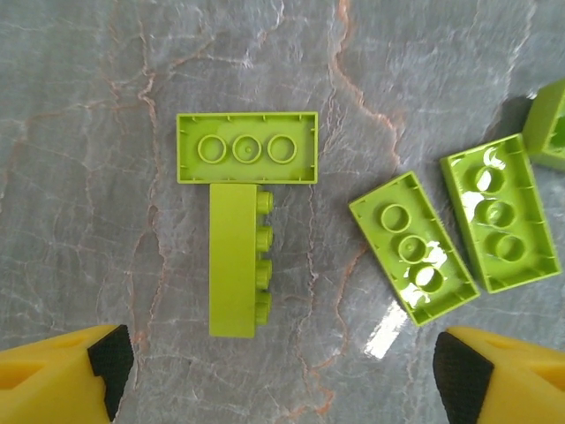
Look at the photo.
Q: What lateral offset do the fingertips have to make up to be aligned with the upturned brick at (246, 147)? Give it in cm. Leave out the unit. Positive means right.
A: -1.7
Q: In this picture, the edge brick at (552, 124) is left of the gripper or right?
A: right
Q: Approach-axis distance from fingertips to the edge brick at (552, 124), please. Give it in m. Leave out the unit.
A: 0.071
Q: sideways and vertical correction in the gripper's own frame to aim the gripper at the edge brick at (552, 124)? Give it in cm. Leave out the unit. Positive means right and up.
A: (10.7, 4.4)
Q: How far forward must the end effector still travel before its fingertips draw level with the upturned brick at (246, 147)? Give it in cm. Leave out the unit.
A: 8.7
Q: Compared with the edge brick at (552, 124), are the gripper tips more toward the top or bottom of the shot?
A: bottom
